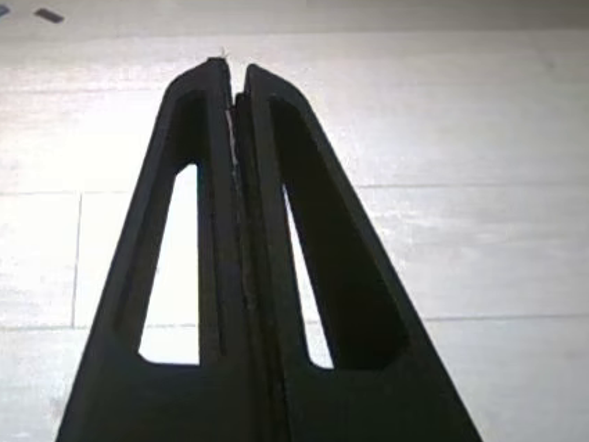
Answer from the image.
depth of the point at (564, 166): 115.5 centimeters
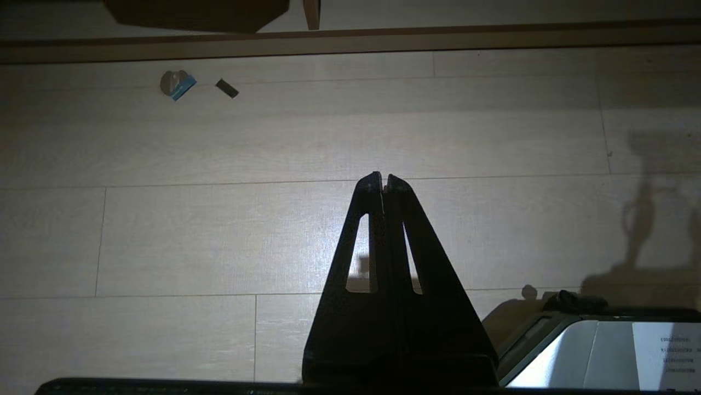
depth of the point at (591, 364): 35.7 centimeters
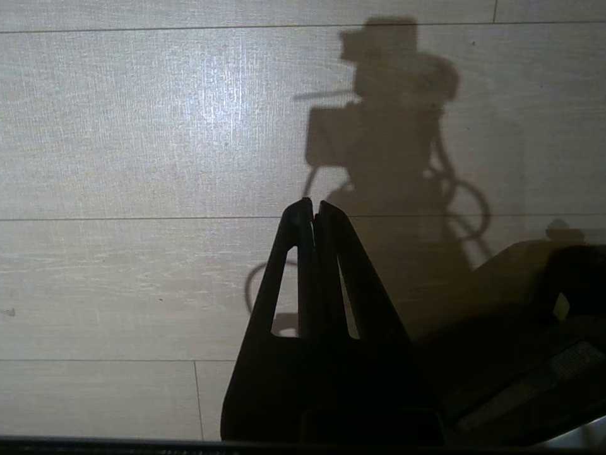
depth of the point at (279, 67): 41.2 centimeters
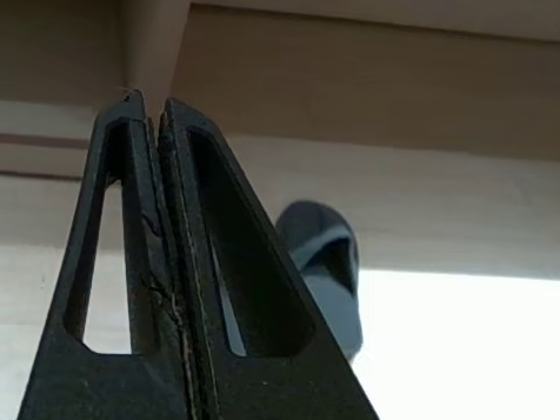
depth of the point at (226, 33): 140.5 centimeters
